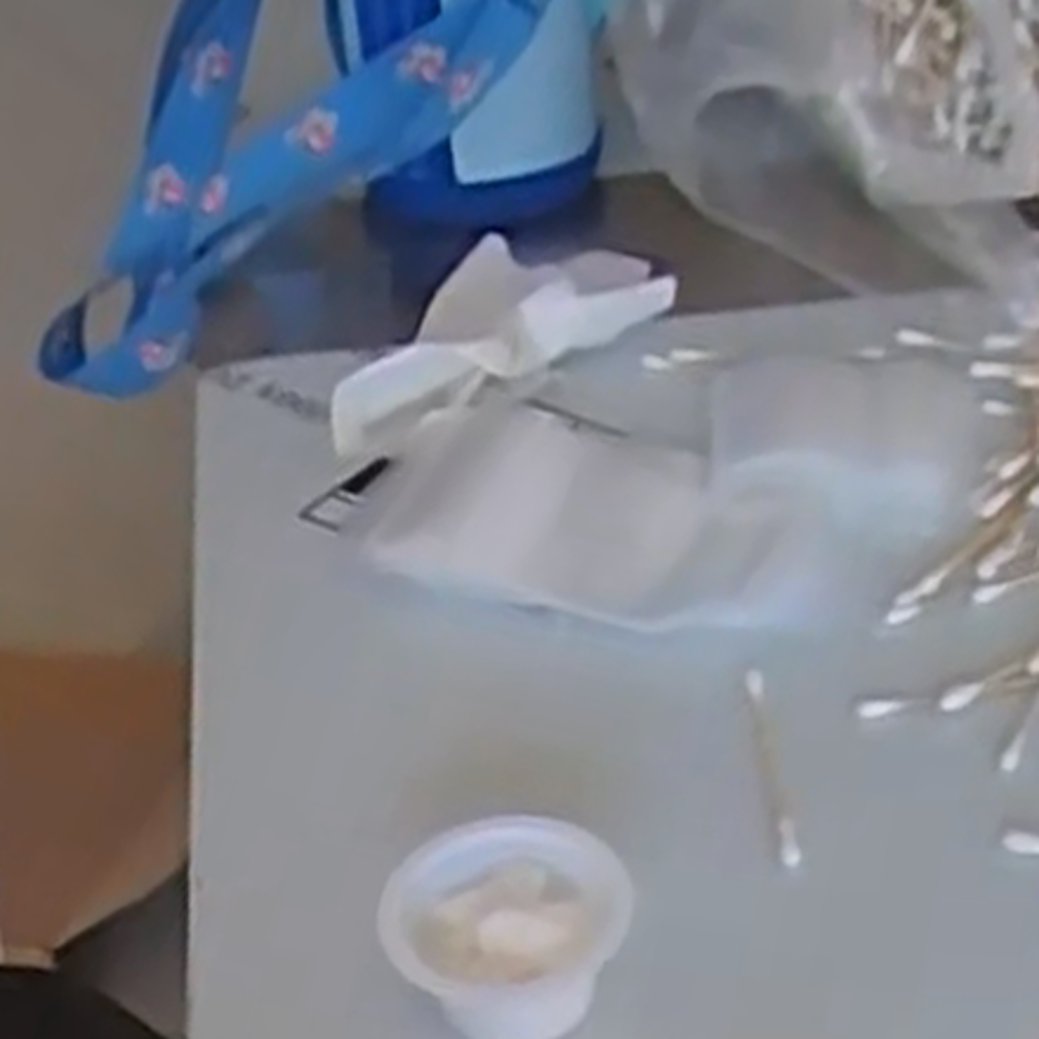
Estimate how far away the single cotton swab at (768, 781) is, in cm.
47.7
